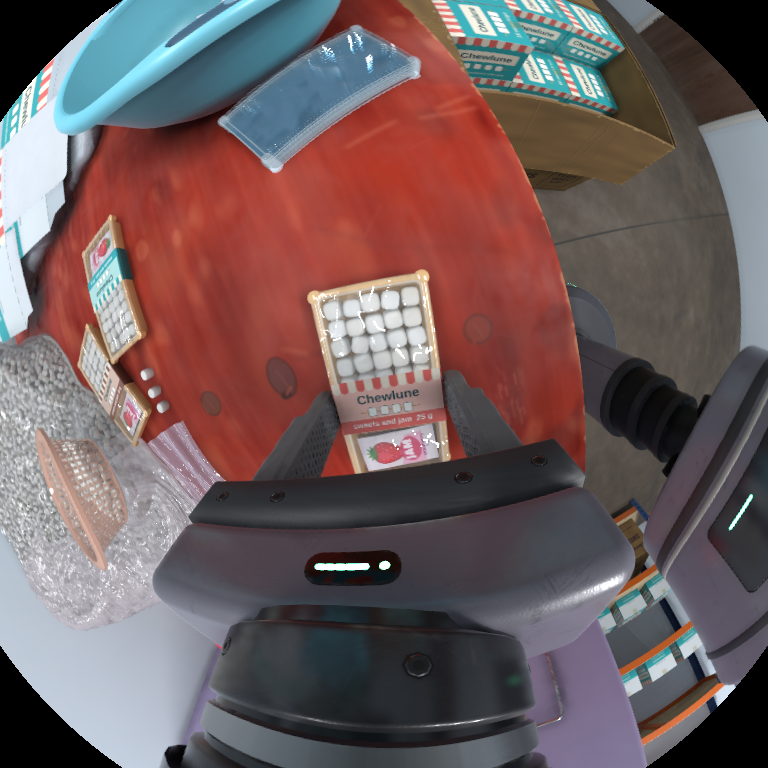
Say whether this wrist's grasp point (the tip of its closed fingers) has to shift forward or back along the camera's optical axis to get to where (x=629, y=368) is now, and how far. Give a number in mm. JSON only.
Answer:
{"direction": "forward", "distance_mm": 187}

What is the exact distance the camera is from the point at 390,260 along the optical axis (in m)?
0.174

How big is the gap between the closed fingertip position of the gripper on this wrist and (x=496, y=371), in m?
0.082

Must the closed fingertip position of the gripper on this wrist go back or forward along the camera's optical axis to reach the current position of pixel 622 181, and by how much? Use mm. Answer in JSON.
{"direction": "forward", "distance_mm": 214}

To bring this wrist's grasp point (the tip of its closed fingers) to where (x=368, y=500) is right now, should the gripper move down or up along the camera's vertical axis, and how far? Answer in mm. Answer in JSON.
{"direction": "down", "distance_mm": 19}

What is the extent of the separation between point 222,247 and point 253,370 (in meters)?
0.101

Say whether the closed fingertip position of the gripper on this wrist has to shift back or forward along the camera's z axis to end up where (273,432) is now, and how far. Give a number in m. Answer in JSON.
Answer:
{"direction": "forward", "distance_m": 0.036}

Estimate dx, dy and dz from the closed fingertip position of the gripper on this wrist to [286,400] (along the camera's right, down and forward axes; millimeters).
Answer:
(-81, 4, 26)

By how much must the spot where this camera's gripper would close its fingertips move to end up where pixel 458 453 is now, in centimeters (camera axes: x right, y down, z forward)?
(5.8, 4.9, 3.6)

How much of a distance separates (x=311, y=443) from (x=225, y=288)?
0.468 feet

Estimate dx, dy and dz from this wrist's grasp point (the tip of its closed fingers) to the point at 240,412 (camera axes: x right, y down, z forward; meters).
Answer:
(-0.127, 0.015, 0.032)

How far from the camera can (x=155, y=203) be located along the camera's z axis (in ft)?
0.503

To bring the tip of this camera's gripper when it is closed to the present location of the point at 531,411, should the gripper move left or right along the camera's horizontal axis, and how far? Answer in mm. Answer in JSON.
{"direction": "right", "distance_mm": 117}

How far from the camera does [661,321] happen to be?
2.670 ft

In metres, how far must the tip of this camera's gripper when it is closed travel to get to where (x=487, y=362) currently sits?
0.076

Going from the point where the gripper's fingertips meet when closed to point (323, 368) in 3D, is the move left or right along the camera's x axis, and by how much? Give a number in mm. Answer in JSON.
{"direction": "left", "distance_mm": 48}

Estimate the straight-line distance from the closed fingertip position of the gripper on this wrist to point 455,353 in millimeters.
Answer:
56

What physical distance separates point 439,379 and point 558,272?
12.5cm

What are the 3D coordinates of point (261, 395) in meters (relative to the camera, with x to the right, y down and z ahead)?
(-0.099, 0.009, 0.211)

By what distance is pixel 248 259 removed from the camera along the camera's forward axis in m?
0.175
